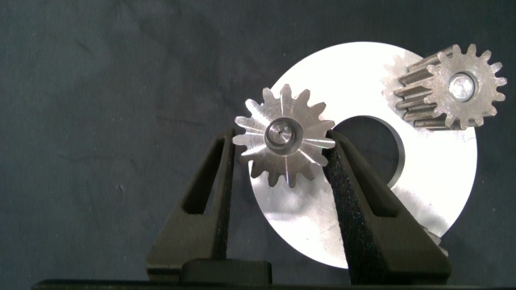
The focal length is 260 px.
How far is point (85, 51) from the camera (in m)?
0.164
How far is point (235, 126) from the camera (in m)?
0.164
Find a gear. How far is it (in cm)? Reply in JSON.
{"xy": [284, 140], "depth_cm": 11.0}
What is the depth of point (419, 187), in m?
0.158
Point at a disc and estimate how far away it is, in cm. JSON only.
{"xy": [350, 72], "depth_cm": 15.7}
